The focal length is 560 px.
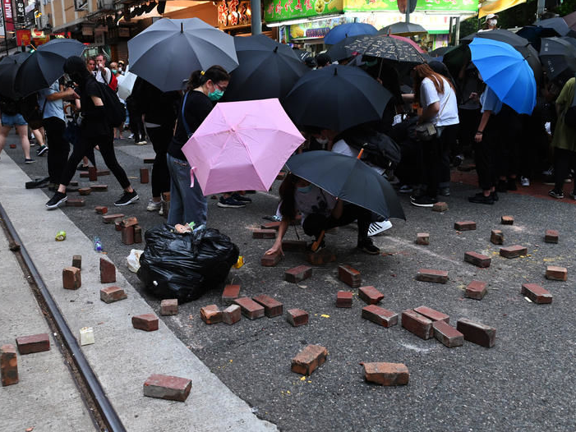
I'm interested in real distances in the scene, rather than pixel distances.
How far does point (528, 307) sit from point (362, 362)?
1613mm

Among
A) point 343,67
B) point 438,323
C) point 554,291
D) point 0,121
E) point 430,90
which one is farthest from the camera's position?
point 0,121

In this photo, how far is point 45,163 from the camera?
33.8 feet

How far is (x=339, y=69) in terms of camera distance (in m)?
5.65

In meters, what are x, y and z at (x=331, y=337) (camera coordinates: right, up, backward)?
(0.29, -0.83, -3.83)

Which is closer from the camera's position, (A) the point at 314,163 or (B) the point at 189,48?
(A) the point at 314,163

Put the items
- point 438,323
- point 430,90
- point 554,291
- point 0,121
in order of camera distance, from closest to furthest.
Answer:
point 438,323 < point 554,291 < point 430,90 < point 0,121

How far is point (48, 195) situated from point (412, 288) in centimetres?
553

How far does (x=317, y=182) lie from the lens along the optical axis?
4305mm

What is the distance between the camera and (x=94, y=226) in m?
6.45

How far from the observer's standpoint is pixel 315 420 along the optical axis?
9.60ft

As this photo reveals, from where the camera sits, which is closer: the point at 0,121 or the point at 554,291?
the point at 554,291

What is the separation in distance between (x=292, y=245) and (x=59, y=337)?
2431 millimetres

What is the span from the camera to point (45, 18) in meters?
38.6

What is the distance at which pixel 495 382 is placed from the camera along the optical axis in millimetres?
3310

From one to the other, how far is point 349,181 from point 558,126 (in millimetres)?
4392

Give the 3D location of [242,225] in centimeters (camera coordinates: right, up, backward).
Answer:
(-53, -11, -654)

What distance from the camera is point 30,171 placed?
974 centimetres

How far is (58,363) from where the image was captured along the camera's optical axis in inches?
135

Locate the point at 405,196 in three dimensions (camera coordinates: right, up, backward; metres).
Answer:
(1.64, 0.27, -7.92)

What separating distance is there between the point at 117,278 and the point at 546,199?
5.76 metres

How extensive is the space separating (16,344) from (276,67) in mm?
4134

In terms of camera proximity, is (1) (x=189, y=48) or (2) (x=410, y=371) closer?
(2) (x=410, y=371)
